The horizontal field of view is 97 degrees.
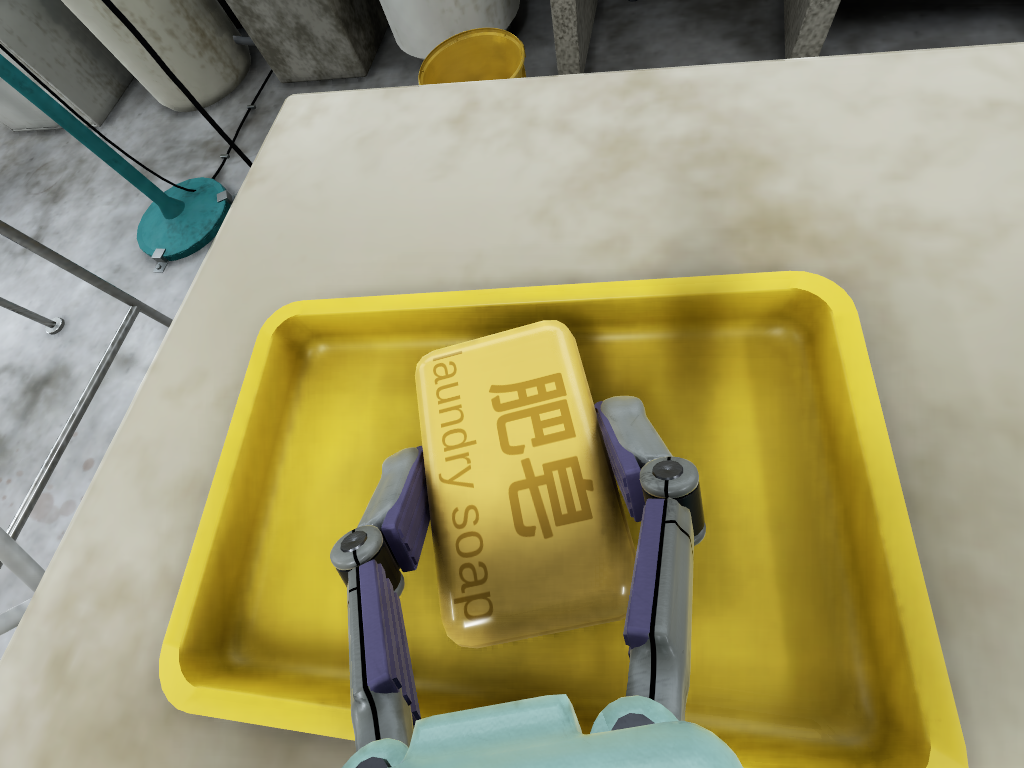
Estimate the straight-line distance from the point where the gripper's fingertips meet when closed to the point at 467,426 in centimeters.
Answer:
1.8

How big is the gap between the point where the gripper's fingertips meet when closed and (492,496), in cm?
1.2

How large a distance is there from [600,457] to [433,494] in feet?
0.151

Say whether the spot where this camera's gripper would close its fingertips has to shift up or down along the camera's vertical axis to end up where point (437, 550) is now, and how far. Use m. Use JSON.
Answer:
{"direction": "down", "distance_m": 0.020}

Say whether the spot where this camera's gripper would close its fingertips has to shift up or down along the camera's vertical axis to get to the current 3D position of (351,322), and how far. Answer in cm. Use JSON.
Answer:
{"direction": "up", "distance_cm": 4.8}

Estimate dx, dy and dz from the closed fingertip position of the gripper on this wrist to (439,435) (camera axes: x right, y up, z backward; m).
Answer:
(-0.021, 0.009, -0.001)

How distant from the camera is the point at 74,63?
71.20 inches

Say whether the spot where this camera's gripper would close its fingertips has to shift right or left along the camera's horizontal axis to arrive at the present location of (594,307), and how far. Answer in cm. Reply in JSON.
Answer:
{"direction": "right", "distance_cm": 2.8}

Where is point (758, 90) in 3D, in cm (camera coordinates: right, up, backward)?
(11.3, 13.4, -20.8)

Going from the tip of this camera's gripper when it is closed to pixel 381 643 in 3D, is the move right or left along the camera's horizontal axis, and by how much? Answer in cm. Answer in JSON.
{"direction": "left", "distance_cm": 2.3}

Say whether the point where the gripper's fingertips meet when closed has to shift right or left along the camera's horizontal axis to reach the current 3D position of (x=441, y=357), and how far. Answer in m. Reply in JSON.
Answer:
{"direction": "left", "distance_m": 0.022}

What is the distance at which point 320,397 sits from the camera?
0.189 metres

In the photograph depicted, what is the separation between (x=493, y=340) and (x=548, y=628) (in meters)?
0.078

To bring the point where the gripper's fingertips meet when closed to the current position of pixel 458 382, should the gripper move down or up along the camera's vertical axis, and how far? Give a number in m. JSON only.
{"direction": "up", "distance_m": 0.024}

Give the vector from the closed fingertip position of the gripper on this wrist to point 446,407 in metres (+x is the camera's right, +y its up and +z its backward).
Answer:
(-0.020, 0.017, -0.004)

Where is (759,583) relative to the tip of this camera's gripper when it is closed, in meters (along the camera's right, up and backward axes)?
(0.072, -0.035, -0.006)

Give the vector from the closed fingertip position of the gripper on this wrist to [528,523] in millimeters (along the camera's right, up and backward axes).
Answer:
(3, -11, 13)

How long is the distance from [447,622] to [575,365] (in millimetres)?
75

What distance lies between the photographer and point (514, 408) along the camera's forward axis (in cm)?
12.7

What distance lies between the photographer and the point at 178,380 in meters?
0.212
